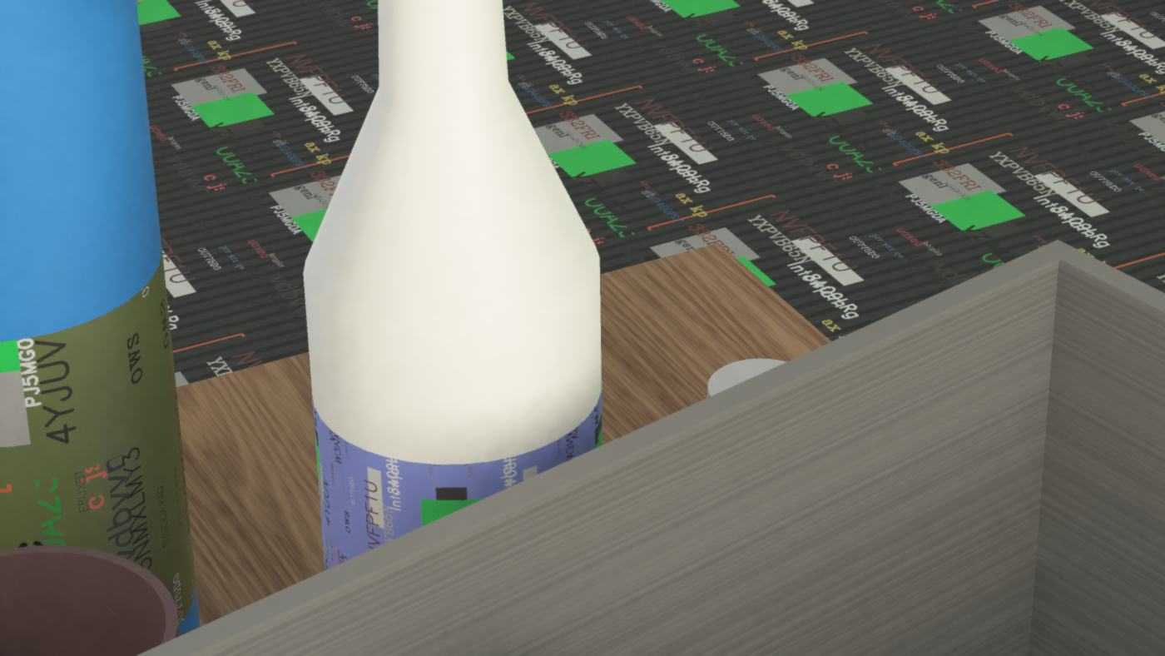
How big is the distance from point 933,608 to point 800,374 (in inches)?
4.28

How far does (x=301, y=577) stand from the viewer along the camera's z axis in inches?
37.72

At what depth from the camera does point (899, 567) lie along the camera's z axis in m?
0.795

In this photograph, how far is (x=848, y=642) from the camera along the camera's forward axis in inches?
31.25

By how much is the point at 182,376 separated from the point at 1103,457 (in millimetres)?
1536

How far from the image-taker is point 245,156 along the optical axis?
2.585m

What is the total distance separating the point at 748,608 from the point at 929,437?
0.068 m

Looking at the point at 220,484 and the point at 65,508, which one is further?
the point at 220,484

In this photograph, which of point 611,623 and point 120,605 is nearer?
point 611,623

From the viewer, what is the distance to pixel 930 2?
2841mm

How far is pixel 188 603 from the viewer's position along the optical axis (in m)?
0.874

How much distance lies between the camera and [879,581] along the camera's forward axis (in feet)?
2.598

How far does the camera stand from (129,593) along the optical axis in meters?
0.779

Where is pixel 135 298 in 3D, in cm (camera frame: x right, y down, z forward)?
(-12.3, -0.8, 80.7)

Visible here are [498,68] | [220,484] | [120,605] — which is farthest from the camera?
[220,484]

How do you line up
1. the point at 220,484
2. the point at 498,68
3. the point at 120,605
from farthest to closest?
the point at 220,484
the point at 120,605
the point at 498,68

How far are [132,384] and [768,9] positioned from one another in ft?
6.773

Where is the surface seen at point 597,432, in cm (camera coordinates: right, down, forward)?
(0.4, 2.7, 76.8)

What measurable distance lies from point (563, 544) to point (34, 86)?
18.4 cm

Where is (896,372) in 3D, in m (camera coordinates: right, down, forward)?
(0.081, 0.011, 0.760)

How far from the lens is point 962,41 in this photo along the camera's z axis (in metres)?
2.764

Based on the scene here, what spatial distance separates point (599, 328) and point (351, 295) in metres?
0.069

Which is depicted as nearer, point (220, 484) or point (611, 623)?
point (611, 623)
